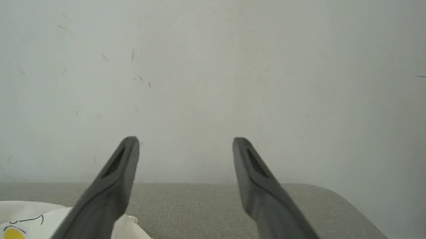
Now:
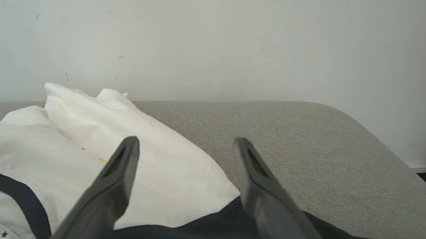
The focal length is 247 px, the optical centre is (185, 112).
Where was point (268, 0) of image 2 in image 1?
[263, 99]
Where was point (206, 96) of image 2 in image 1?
[214, 176]
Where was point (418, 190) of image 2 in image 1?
out of view
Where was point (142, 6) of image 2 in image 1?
[161, 104]
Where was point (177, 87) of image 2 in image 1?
[188, 168]
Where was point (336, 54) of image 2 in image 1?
[326, 140]
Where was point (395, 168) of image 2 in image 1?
out of view
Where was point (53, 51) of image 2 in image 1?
[84, 138]
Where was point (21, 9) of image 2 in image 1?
[63, 106]
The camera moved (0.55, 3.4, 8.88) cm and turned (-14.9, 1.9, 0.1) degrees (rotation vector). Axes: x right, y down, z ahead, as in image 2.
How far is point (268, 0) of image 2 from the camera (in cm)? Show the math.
Same point in image 1: (263, 99)
Lens distortion: small
With the camera's turn undone = (263, 99) rotated by (14.9, -1.9, -0.1) degrees = (258, 33)
Parallax in y = 33 − 0 = 33 px
Pixels from centre = 33 − 112 = -79 px
Depth = (focal length × move down − pixels from centre × move ahead) ÷ parallax = (247 × 3.4 − (-79) × 8.88) ÷ 33 = (839.8 − (-701.52)) ÷ 33 = 1541.32 ÷ 33 = 46.7 cm
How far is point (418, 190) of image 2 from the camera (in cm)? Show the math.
Same point in image 1: out of view, so can't triangulate
Estimated depth ≈ 27.6 cm
